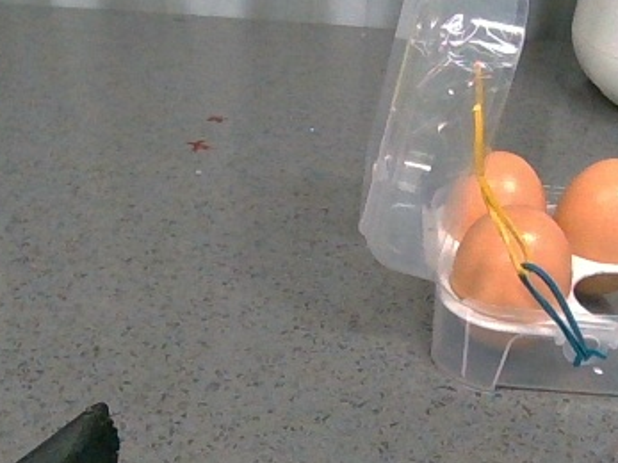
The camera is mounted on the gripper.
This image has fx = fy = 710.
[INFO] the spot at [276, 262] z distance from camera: 32 cm.
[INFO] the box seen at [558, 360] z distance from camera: 24 cm.
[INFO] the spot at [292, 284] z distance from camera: 31 cm.
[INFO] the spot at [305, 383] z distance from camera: 25 cm.
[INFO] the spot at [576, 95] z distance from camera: 56 cm.
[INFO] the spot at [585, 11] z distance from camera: 54 cm.
